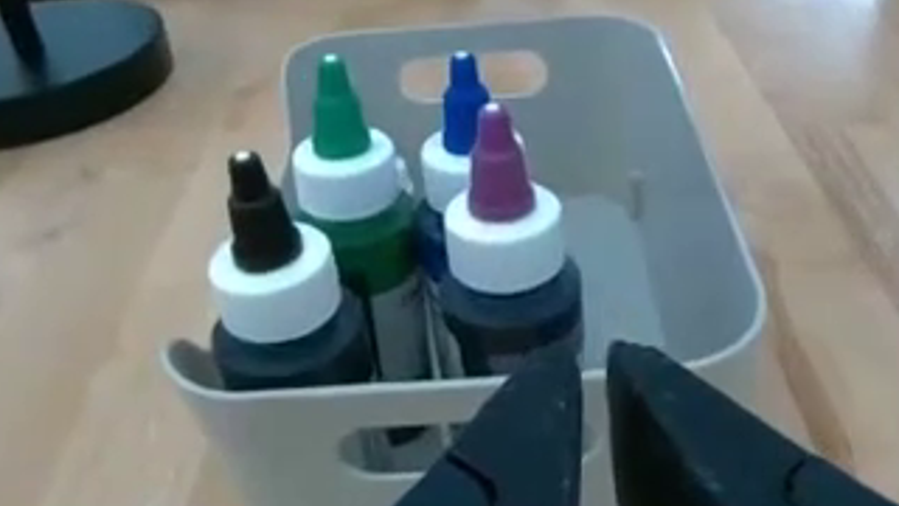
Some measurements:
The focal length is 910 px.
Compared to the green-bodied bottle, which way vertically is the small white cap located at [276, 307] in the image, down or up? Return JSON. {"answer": "down"}
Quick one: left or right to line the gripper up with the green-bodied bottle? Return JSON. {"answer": "left"}
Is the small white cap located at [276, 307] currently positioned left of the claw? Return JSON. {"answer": true}
